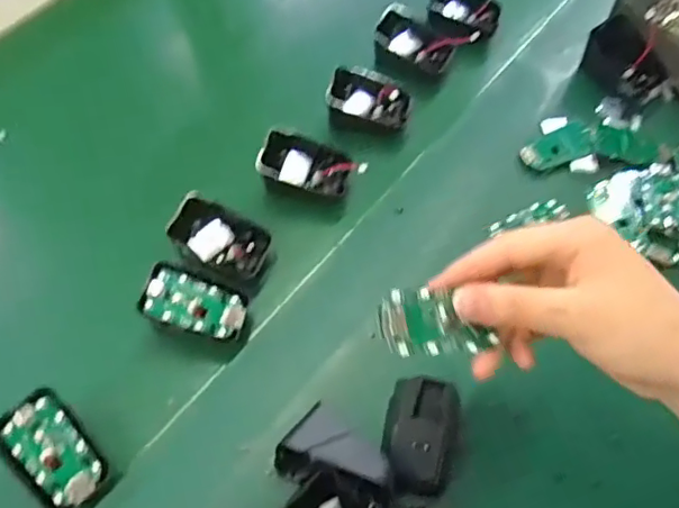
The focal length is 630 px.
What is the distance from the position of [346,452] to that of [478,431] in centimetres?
9.4

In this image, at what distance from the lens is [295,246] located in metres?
0.490

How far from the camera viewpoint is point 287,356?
0.446 metres

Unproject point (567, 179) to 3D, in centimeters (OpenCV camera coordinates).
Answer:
(17.8, -5.8, 49.7)

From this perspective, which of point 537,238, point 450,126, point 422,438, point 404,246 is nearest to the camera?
point 537,238

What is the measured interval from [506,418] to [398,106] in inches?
10.52

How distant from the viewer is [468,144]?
522 mm

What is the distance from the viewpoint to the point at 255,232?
0.456m

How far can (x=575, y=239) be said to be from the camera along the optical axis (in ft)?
1.016

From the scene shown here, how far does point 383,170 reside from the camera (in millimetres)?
521

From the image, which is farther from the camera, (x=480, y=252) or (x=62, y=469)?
(x=62, y=469)

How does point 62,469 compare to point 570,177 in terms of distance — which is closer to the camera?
point 62,469

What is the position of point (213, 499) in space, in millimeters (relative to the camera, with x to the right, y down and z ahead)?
(-74, 145, 374)

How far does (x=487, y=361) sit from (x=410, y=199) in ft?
0.692

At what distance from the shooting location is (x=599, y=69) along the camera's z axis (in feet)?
1.749

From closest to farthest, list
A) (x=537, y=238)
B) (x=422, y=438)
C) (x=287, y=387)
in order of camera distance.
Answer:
(x=537, y=238)
(x=422, y=438)
(x=287, y=387)

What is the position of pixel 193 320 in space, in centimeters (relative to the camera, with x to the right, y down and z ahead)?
(-9.7, 4.4, 42.2)

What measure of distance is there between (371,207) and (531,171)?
13.0cm

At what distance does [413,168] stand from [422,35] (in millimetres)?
144

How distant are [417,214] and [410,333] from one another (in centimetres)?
20.8

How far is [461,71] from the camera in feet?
1.903

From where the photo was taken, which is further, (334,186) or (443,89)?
(443,89)

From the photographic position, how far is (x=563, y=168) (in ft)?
1.641
